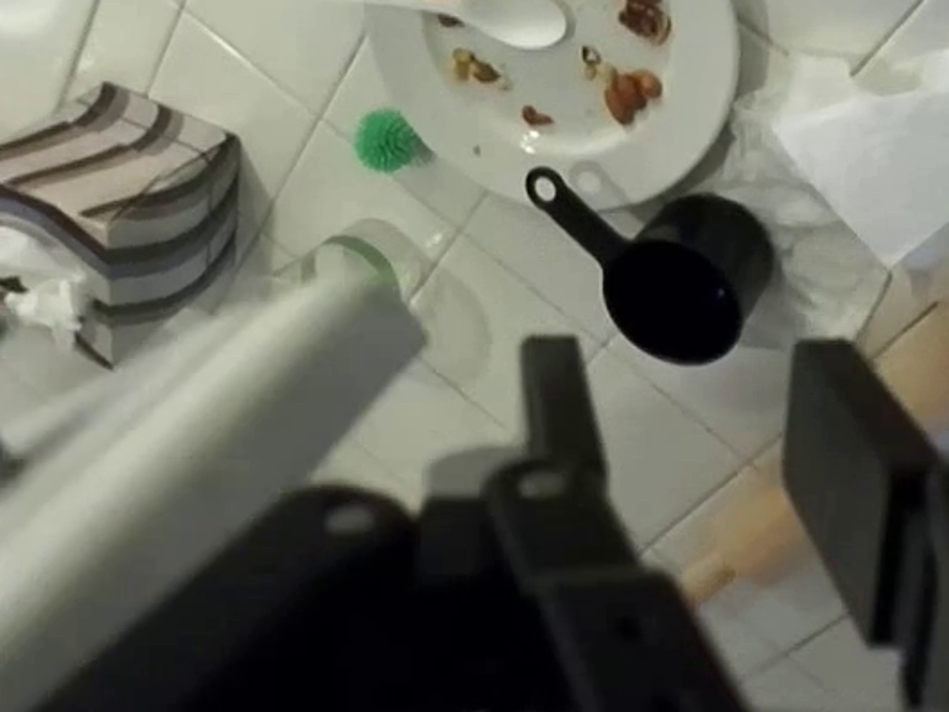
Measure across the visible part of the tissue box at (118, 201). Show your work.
Physical span ≈ 14.4 cm
Endpoints: (54, 120), (195, 297)
Span in the image = √((195 − 54)² + (297 − 120)²) = 226 px
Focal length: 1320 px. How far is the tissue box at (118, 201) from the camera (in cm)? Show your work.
Distance from the camera = focal length × physical span / span in the image = 1320 × 14.4 / 226 = 84.1 cm
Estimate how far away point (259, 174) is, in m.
0.867
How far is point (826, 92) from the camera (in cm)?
61.2
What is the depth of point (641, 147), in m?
0.696
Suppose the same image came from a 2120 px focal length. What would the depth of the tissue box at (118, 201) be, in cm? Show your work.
Distance from the camera = focal length × physical span / span in the image = 2120 × 14.4 / 226 = 135.1 cm
